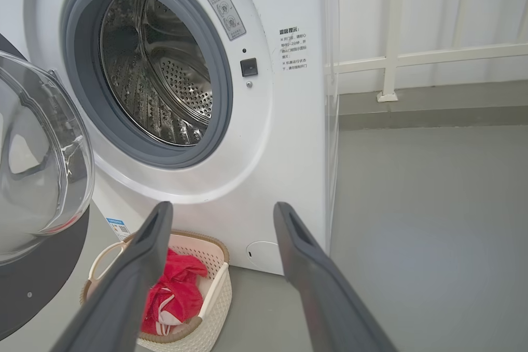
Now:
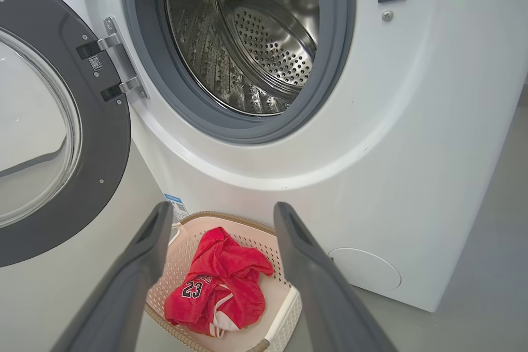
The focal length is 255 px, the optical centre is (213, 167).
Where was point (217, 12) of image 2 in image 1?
[145, 60]
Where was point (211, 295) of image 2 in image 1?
[155, 298]
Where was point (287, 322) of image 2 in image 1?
[215, 303]
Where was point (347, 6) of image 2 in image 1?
[227, 77]
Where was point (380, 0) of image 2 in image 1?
[243, 75]
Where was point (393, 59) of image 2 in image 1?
[258, 109]
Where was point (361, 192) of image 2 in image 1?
[256, 196]
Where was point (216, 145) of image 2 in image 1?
[151, 171]
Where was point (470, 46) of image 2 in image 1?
[292, 103]
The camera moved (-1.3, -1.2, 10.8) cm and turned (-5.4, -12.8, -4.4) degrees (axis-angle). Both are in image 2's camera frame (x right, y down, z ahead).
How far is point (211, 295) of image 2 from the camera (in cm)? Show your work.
In image 1: (155, 298)
Lens distortion: small
Without the rotation = (155, 298) rotated by (5.4, 12.8, 4.4) degrees = (206, 263)
Parallax in y = 263 - 295 = -32 px
Pixels from centre = 263 - 167 = 96 px
Depth = (focal length * move down - pixels from centre * move ahead) / parallax = (255 * (-1.2) - 96 * 10.8) / (-32) = (-306 - 1036.8) / (-32) = -1342.8 / (-32) = 42.0 cm
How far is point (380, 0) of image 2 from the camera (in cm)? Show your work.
In image 1: (243, 75)
Lens distortion: too large to triangulate
Estimated depth ~ 20.6 cm
